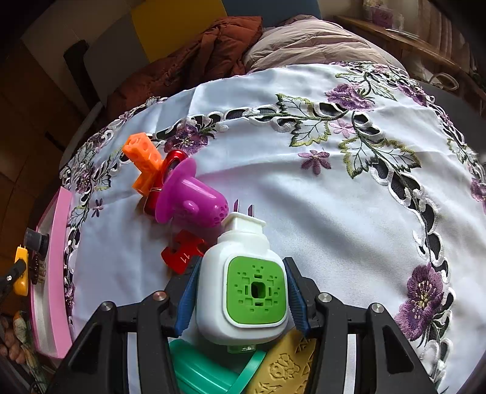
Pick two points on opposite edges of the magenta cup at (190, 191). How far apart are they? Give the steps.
Physical size: about 4.5 cm
Edge pixels: (161, 188), (222, 195)
Size in the image = sqrt((222 - 161)^2 + (195 - 188)^2) = 61 px
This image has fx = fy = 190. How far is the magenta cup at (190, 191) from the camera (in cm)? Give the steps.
Depth = focal length * physical size / size in the image = 190 * 4.5 / 61 = 14.0 cm
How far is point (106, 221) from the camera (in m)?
0.18
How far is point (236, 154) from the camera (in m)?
0.17
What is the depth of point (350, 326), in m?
0.06
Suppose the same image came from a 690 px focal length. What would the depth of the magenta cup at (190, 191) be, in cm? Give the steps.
Depth = focal length * physical size / size in the image = 690 * 4.5 / 61 = 50.9 cm
